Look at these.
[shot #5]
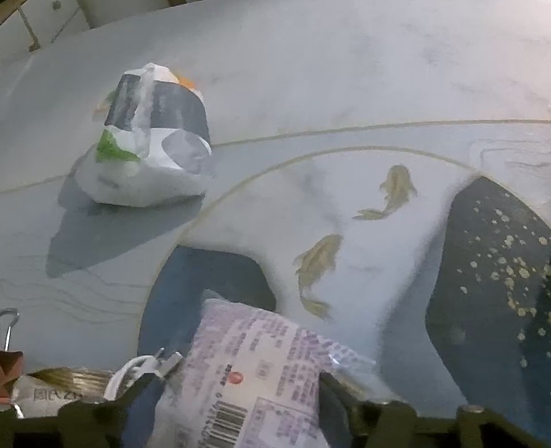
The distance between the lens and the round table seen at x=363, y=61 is 344 mm.
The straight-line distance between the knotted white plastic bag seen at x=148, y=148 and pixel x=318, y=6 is 300 mm.
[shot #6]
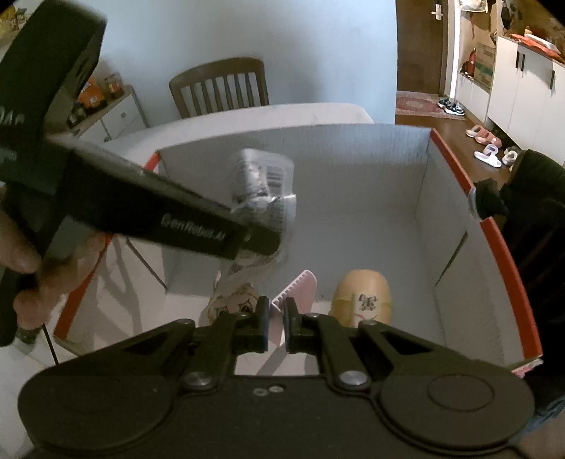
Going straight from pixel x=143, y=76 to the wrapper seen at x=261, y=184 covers 1318 mm.
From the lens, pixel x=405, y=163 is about 228 mm away.
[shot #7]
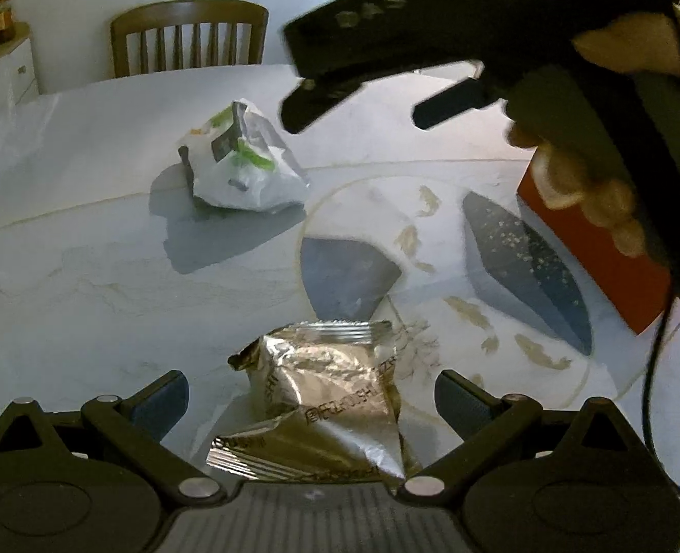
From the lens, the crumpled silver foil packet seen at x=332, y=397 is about 148 mm away.
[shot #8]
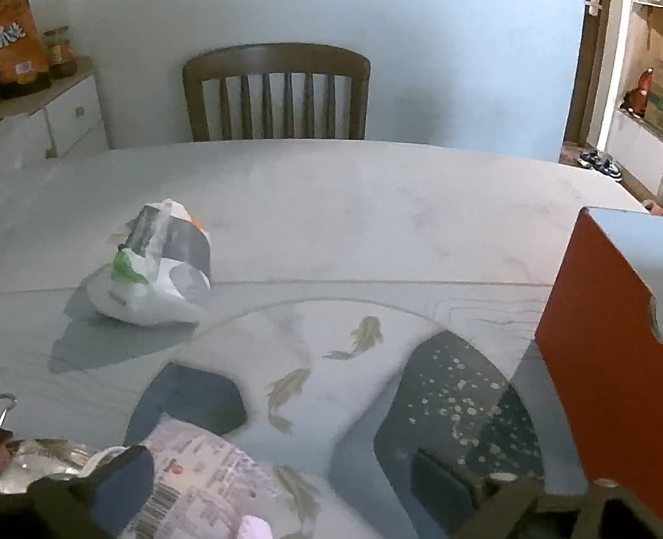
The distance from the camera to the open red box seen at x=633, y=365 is 207 mm.
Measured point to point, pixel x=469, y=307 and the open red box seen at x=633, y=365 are 156 mm apart.
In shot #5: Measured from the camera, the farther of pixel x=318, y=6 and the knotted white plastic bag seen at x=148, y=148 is pixel x=318, y=6.
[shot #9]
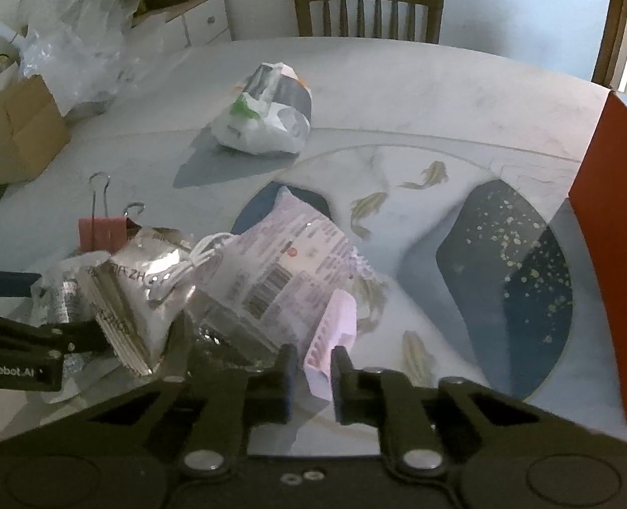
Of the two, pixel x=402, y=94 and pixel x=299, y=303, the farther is pixel x=402, y=94.
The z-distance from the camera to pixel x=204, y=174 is 315 mm.
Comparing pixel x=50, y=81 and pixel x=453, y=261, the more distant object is pixel x=50, y=81.
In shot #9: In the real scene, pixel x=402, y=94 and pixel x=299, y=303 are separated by 323 mm, point to point.
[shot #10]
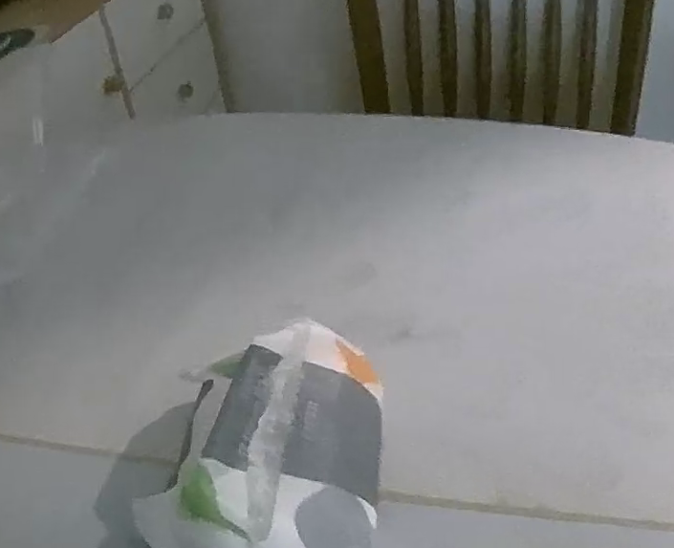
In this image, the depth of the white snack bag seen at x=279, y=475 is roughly 234 mm.
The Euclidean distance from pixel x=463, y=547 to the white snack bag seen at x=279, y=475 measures 77 mm.
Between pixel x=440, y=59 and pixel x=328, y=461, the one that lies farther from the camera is pixel x=440, y=59.
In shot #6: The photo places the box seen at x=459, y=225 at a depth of 163 mm.
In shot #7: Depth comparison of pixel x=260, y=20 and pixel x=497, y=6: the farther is pixel x=260, y=20.
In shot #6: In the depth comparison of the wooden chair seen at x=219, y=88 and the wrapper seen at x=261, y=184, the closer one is the wrapper.
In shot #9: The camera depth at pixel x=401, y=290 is 222 mm.
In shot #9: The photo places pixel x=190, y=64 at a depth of 513 mm.
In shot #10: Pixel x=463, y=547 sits 250 mm from the camera.
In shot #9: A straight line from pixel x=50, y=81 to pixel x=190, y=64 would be 229 mm long.
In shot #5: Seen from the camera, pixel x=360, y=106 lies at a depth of 304 mm.
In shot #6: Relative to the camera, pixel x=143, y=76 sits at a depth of 1006 mm.
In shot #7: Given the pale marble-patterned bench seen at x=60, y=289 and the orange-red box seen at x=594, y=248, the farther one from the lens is the orange-red box.
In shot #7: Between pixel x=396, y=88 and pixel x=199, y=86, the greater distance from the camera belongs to pixel x=396, y=88.
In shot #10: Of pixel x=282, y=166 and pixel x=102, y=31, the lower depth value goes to pixel x=282, y=166.
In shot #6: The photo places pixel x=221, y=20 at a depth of 811 mm.
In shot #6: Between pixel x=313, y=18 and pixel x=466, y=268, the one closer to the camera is pixel x=466, y=268.
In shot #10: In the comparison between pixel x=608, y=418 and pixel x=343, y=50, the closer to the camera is pixel x=608, y=418.
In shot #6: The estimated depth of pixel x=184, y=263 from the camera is 279 mm.
